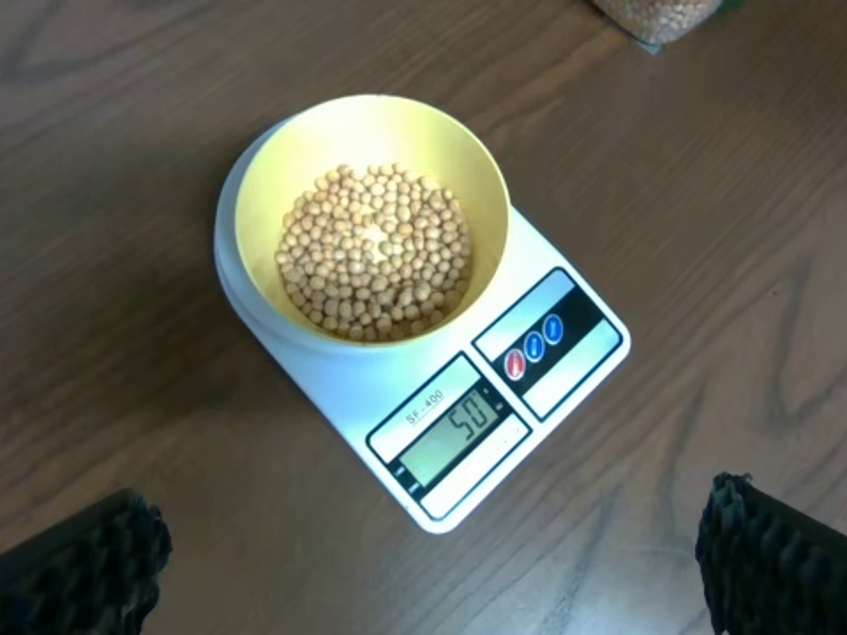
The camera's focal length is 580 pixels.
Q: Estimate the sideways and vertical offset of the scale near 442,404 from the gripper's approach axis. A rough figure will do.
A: right: 5 mm, then down: 95 mm
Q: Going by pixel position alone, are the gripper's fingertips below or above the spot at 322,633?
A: above
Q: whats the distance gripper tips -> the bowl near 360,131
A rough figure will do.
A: 227 mm
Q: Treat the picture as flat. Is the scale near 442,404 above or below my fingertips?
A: above
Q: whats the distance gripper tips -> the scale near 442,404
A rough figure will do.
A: 195 mm
